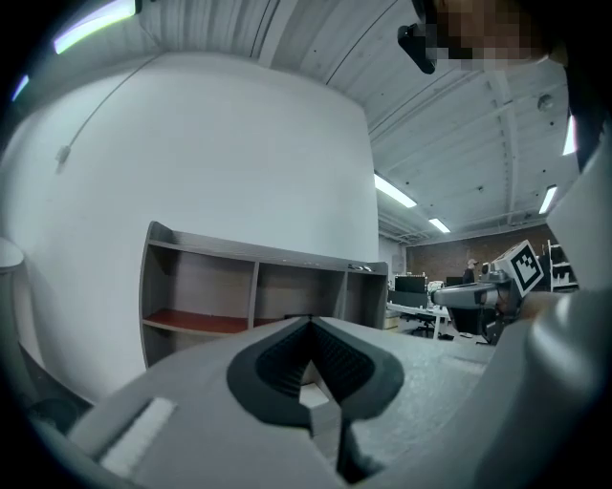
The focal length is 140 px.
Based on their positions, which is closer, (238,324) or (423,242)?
(238,324)

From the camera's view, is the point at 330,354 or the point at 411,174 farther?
the point at 411,174

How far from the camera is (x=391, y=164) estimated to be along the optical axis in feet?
5.829

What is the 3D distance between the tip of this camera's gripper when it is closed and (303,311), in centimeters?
48.2

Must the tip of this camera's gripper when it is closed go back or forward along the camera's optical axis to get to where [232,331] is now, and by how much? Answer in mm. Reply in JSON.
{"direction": "forward", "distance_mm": 222}

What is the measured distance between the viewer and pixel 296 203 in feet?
1.929

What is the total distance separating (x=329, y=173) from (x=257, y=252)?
1.743 ft

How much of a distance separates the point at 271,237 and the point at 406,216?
3875 millimetres

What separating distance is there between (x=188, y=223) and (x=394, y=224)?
4.194 meters

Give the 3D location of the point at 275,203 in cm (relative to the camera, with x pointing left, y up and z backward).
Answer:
(12.5, 16.7, -54.8)

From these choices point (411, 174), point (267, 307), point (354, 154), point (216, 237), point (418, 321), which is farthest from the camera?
point (418, 321)

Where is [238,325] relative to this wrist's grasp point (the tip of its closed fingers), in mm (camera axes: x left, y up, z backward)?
(218, -189, -273)

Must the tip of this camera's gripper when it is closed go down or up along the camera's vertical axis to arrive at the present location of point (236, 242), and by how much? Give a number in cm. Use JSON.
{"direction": "up", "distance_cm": 6.6}

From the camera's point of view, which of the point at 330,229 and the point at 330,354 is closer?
the point at 330,354

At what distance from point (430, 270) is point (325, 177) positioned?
210.42 inches

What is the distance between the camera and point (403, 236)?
175.31 inches

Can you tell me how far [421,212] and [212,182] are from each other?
3.815 m

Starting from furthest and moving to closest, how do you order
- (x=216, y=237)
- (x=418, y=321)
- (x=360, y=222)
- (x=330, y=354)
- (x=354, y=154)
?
(x=418, y=321)
(x=354, y=154)
(x=360, y=222)
(x=216, y=237)
(x=330, y=354)

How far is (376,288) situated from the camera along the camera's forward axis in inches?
25.02

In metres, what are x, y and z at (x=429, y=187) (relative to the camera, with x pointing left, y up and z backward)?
(-2.206, 1.056, -2.034)

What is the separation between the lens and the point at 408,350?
0.043 metres

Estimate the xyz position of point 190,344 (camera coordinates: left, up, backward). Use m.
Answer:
(0.394, -0.333, -0.349)

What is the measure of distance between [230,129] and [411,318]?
4.960 meters

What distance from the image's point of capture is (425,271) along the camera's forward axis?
13.512ft

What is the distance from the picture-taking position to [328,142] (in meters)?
0.726

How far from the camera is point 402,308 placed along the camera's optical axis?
215.4 centimetres

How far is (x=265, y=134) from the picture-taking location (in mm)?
564
